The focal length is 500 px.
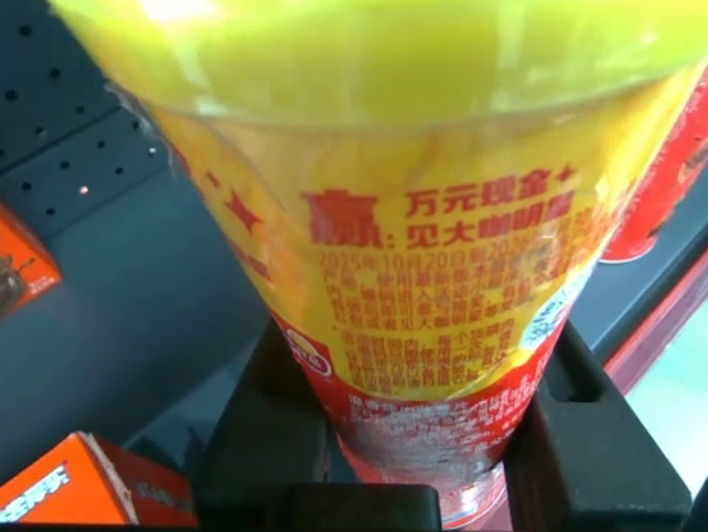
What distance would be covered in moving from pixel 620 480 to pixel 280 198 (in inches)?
2.37

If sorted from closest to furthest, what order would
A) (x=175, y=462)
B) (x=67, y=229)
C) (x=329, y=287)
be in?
(x=329, y=287) < (x=175, y=462) < (x=67, y=229)

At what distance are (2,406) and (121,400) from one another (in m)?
0.063

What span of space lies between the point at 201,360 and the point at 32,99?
17.1 cm

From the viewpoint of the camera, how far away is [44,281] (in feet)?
0.972

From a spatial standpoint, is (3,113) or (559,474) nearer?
(559,474)

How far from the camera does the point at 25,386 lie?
267 millimetres

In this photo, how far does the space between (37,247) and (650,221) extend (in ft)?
1.109

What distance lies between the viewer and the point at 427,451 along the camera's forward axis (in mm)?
78

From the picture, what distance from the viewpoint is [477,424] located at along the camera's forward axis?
0.073 meters

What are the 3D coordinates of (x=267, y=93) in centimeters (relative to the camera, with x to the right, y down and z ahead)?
(-0.6, -1.2, 3.6)

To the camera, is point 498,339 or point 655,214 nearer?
point 498,339

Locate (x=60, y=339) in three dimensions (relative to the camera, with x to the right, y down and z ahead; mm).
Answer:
(-165, 41, 282)

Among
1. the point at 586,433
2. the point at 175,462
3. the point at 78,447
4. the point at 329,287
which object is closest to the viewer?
the point at 329,287

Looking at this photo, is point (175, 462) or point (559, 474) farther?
point (175, 462)

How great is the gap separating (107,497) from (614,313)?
0.246 metres

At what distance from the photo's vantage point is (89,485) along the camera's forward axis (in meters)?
0.137

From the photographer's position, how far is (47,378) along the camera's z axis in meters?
0.269

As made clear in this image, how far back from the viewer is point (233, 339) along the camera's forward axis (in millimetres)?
274

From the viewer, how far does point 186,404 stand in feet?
0.836

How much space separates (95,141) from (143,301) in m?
0.106

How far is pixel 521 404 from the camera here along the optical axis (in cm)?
7.6

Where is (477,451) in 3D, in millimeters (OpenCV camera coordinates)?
(20, 31, 81)
